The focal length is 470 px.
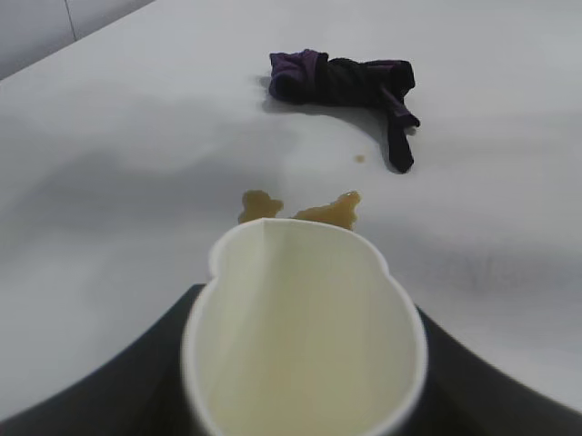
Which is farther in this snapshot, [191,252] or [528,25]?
[528,25]

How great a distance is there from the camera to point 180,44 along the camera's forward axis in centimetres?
43.7

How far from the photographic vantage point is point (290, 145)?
1.066 feet

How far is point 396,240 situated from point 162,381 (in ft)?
0.67

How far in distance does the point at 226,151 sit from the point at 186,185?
41 millimetres

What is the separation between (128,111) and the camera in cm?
35.5

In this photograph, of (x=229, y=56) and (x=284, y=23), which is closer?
(x=229, y=56)

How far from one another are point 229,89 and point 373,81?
11.6 cm

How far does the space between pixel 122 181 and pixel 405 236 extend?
17.8 centimetres

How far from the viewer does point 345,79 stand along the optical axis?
0.34 m

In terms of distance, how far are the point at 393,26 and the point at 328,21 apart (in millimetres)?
65

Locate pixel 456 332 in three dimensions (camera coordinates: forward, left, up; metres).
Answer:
(0.225, -0.076, -0.061)

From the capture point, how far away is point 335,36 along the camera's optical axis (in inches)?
17.74

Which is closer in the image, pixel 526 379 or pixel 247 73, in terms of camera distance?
pixel 526 379

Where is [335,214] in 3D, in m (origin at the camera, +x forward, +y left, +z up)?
(0.278, -0.023, -0.005)

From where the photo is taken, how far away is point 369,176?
30.3cm

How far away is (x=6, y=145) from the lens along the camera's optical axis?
0.32 m

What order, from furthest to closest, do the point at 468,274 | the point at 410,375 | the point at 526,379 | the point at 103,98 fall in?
1. the point at 103,98
2. the point at 468,274
3. the point at 526,379
4. the point at 410,375

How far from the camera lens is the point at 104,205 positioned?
28.1cm

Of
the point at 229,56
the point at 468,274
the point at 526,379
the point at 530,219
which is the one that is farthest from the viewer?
the point at 229,56

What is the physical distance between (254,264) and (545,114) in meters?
0.30

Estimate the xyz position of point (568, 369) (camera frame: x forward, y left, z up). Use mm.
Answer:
(213, -122, -74)

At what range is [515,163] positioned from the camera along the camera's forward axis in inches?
12.46
